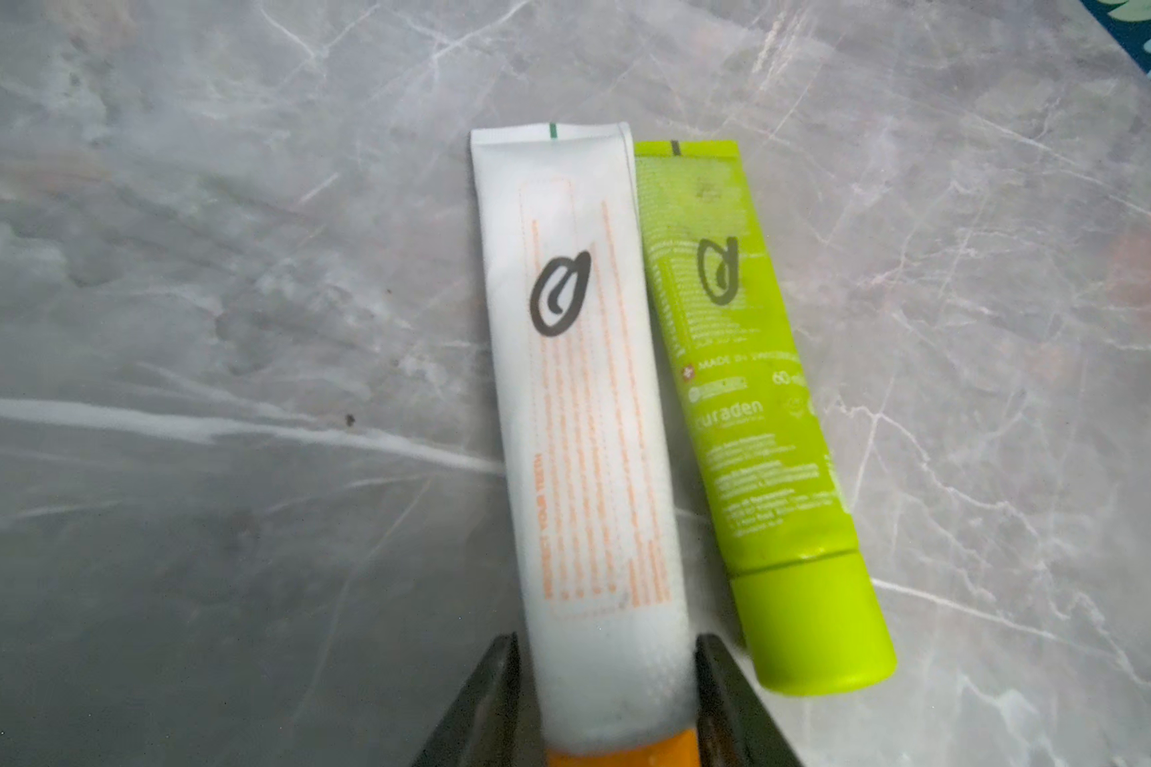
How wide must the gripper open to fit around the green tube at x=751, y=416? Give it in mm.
Something like 30 millimeters.
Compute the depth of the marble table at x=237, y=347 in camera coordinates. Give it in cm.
That's 10 centimeters.
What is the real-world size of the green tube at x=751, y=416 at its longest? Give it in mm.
It's 136 millimeters long.
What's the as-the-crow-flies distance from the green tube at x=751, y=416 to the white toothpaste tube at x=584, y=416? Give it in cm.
I get 4 centimeters.
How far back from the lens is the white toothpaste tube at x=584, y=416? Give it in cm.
9 centimeters or so.
